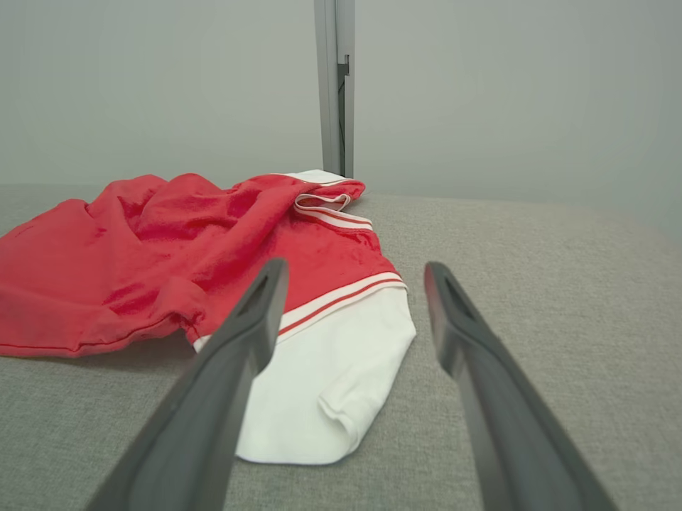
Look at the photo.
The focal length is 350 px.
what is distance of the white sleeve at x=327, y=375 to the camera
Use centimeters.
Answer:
20.3 cm
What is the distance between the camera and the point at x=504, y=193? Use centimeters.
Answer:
68.4 cm
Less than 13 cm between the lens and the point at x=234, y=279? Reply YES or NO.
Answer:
NO
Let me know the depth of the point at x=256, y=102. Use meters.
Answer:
0.675 m
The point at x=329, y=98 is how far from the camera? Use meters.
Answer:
0.652 m
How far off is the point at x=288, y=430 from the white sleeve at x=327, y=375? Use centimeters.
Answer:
3.6 cm
